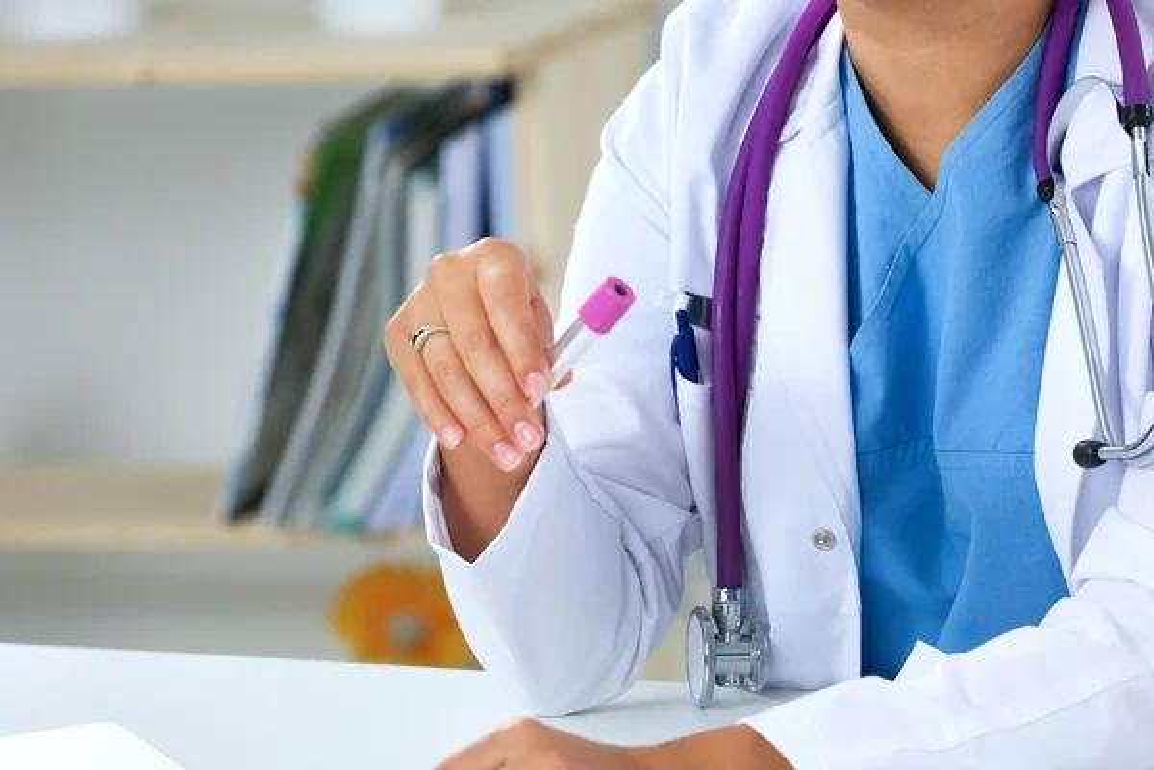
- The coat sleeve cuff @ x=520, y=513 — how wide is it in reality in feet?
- 0.3 ft.
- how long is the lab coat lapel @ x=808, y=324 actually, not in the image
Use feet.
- 1.2 ft.
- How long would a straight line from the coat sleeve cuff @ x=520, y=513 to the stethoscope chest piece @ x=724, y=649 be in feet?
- 0.5 ft.
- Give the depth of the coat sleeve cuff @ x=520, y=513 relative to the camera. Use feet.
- 5.6 ft.
